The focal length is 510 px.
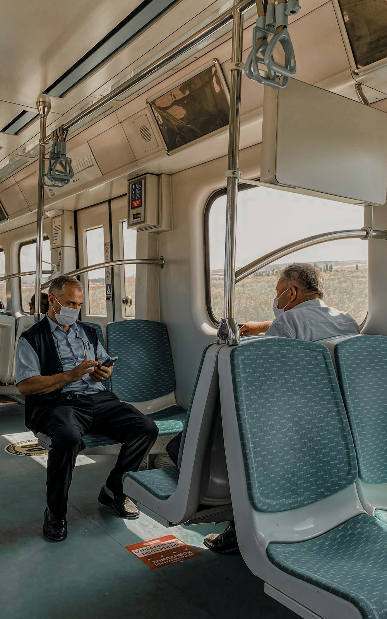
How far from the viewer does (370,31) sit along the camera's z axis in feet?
7.54

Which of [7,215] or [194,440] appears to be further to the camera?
[7,215]

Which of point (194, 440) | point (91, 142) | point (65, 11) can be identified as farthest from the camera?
point (91, 142)

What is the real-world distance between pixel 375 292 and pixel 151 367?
1.97 meters

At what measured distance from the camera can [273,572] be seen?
58.0 inches

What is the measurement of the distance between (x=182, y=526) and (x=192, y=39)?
2.53 m

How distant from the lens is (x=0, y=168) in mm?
6184

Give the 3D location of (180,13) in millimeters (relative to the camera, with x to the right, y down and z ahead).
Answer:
(-66, -1508, 2576)

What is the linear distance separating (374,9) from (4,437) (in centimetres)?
439

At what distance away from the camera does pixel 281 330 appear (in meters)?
2.76

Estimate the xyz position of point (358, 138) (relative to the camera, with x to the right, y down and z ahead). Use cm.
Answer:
(76, -79, 233)

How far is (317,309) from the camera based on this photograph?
2.82 metres

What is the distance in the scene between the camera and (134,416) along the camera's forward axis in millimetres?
3205

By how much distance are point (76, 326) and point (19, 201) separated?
3.99 meters

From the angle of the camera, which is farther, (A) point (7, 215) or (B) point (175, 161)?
(A) point (7, 215)

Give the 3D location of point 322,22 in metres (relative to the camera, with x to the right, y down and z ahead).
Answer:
(0.62, -1.39, 2.44)

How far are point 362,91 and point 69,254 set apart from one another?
14.3ft

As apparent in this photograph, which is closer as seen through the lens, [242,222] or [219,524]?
[219,524]

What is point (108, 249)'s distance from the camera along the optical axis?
18.3ft

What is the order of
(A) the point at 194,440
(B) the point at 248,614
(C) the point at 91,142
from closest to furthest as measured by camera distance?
(A) the point at 194,440 < (B) the point at 248,614 < (C) the point at 91,142

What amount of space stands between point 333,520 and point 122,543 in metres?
1.32

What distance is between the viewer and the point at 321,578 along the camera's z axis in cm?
137

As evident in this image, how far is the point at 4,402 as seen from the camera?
6.39m
